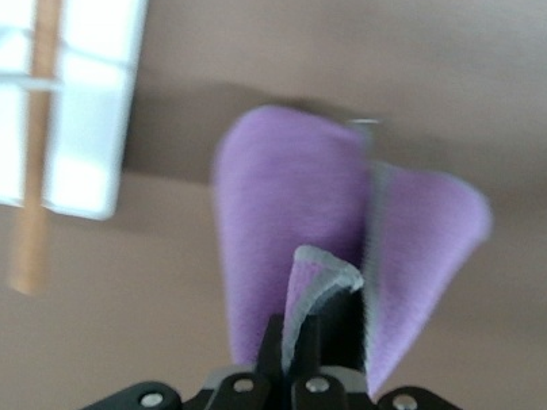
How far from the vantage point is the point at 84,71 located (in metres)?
0.332

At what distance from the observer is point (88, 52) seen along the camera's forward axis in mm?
328

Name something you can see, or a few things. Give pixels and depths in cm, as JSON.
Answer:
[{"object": "towel", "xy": [295, 202], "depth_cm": 22.2}]

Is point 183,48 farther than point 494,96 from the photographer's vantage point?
No

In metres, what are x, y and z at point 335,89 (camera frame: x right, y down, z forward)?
(0.043, -0.081, 0.361)

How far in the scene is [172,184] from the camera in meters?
0.386

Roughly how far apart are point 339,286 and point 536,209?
0.333 metres

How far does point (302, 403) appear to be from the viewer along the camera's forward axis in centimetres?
11.5

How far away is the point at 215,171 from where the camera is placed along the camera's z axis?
1.257 feet

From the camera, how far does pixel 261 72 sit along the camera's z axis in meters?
0.353

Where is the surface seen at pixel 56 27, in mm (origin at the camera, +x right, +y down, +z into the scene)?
(-105, -87, 260)

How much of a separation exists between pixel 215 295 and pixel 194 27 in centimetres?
20.9

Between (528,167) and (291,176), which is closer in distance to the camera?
(291,176)

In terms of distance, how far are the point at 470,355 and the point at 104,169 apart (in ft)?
1.178

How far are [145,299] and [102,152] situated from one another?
0.428 ft

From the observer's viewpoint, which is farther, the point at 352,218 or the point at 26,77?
the point at 26,77

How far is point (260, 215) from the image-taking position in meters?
0.218

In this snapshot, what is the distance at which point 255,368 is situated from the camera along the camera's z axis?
13.5cm
